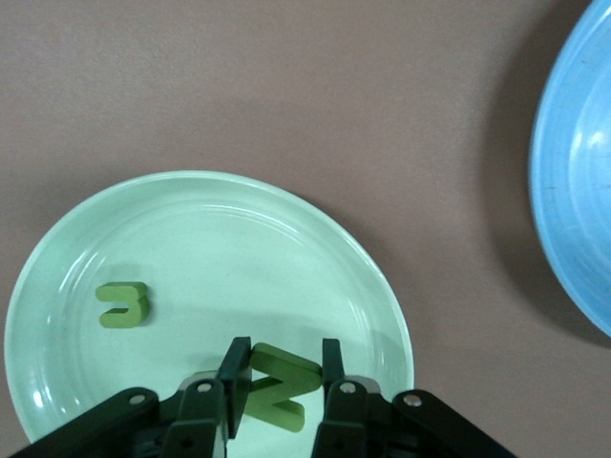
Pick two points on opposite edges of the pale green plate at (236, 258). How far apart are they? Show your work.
Real span: about 17.7 cm
Edges: (8, 316), (381, 273)
Span in pixels = sqrt((381 - 8)^2 + (316 - 273)^2) = 375 px
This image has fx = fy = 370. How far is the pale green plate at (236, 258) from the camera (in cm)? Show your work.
Distance = focal length * real span / span in pixels = 370 * 17.7 / 375 = 17.5 cm
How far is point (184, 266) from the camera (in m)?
0.19
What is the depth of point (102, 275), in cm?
19.1
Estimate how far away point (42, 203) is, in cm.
19.4
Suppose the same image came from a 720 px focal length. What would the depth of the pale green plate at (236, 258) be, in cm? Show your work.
Distance = focal length * real span / span in pixels = 720 * 17.7 / 375 = 34.0 cm
